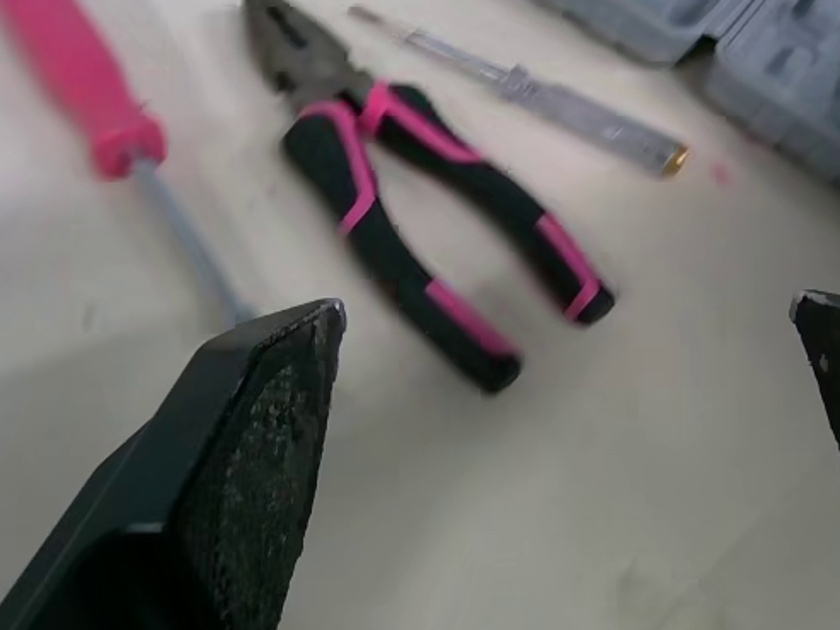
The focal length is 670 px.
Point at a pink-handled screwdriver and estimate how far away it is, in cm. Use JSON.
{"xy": [77, 68], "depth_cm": 17.8}
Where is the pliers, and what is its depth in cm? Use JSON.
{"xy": [343, 106], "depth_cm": 19.9}
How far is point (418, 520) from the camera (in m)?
0.148
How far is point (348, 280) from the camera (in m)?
0.180
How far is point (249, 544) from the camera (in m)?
0.067
